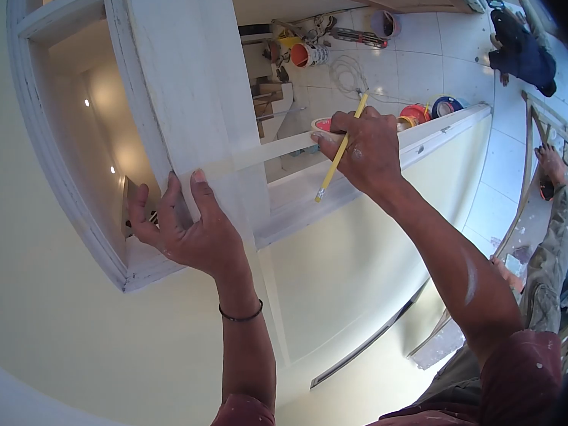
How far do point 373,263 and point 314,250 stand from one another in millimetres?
319

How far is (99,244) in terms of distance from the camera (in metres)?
0.232

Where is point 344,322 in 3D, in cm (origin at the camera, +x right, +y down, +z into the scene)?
(24.8, 42.6, 83.2)

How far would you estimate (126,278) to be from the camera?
278 millimetres

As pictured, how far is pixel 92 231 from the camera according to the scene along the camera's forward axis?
22.0 centimetres

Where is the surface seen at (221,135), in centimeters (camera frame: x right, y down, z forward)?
(-7.1, -9.1, 25.7)

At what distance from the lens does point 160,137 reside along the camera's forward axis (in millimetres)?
224

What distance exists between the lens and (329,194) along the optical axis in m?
0.435

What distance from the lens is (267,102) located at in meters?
3.245

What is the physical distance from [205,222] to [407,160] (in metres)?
0.551

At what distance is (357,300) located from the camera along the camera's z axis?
77.7 cm

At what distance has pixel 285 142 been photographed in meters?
0.309

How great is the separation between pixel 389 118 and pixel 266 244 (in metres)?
0.277

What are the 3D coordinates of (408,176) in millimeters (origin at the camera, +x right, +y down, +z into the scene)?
(339, -98, 565)

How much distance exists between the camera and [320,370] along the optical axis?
127.6cm
